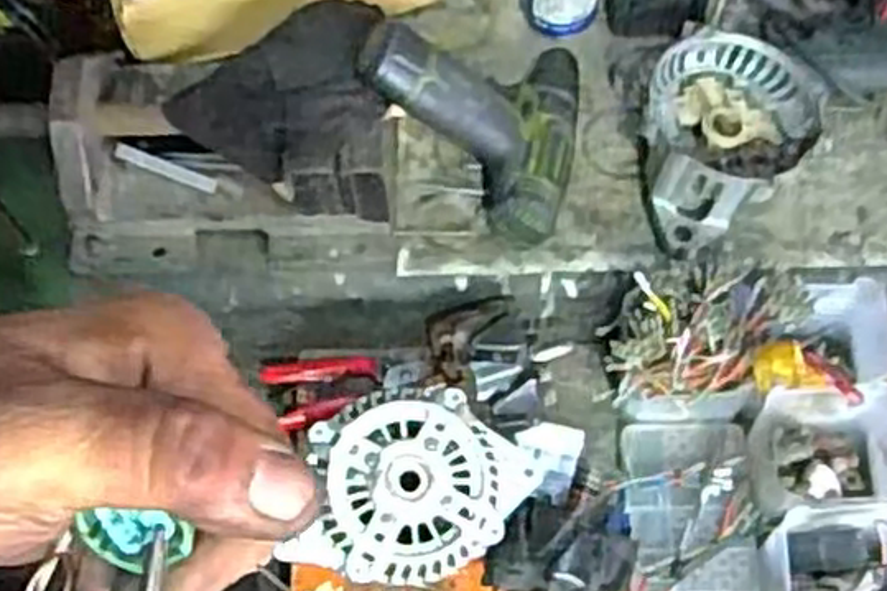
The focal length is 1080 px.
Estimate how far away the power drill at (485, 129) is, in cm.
81.7
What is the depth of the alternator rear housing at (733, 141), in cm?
85.8
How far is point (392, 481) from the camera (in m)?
0.737
